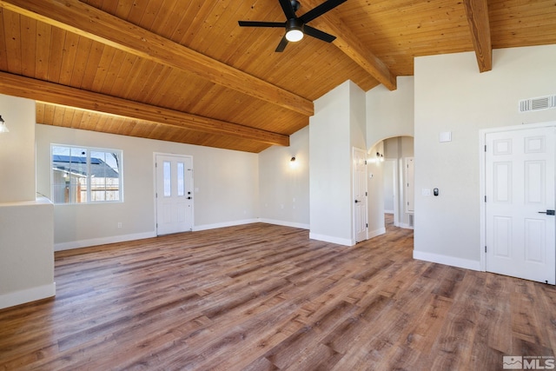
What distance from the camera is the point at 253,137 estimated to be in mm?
6625

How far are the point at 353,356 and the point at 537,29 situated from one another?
14.4 ft

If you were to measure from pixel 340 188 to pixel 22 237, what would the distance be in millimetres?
5069

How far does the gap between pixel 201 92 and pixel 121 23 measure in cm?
178

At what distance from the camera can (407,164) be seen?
7.39m

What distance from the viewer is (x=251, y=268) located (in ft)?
12.7

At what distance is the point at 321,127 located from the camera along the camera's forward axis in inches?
225

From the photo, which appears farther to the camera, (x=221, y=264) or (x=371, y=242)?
(x=371, y=242)

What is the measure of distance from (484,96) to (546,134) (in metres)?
0.92

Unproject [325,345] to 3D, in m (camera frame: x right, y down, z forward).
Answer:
(0.39, 1.33, 2.00)

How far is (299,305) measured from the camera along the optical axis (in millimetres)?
2654

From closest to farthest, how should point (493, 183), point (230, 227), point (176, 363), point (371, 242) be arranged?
point (176, 363), point (493, 183), point (371, 242), point (230, 227)

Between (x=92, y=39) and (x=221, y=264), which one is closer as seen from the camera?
(x=92, y=39)

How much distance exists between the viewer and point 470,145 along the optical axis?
3768mm

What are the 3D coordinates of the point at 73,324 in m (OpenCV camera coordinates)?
(-1.97, 1.34, 2.32)

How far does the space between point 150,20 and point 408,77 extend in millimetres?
4809

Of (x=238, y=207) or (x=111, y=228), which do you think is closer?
(x=111, y=228)

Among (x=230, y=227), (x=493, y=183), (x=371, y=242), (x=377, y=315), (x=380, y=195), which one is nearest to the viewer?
(x=377, y=315)

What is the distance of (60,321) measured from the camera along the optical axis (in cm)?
237

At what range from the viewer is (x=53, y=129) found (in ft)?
16.3

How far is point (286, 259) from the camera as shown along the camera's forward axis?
14.1 feet

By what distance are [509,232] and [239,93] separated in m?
5.06

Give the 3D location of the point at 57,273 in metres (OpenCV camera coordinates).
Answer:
(-3.33, 1.33, 3.64)
